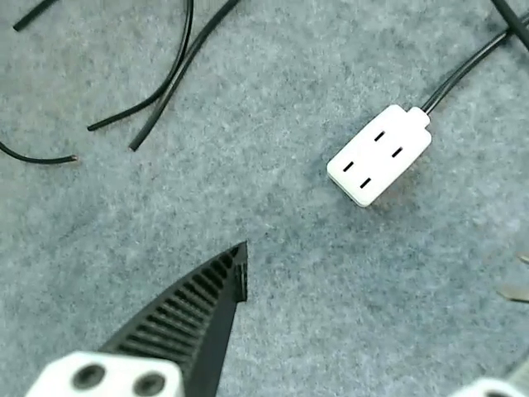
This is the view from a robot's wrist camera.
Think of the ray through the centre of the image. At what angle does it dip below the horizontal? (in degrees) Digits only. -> 75
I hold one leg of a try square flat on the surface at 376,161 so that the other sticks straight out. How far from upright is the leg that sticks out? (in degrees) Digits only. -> 3
